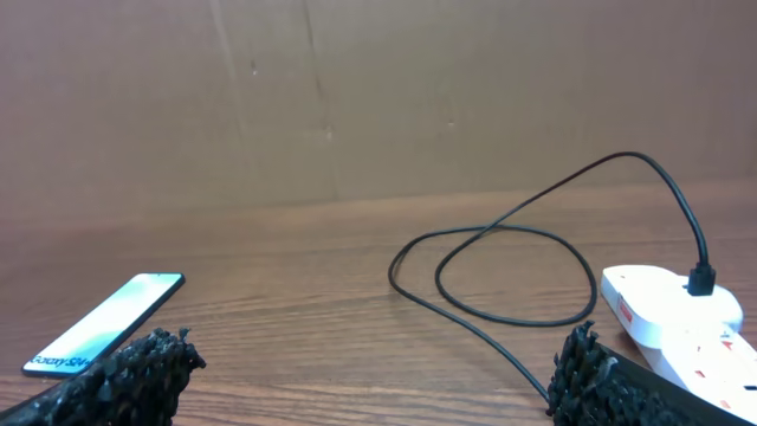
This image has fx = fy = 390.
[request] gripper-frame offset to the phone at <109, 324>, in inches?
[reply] 11.3 in to the left; 8.3 in down; 9.8 in forward
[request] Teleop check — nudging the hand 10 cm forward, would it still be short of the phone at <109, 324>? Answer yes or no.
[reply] yes
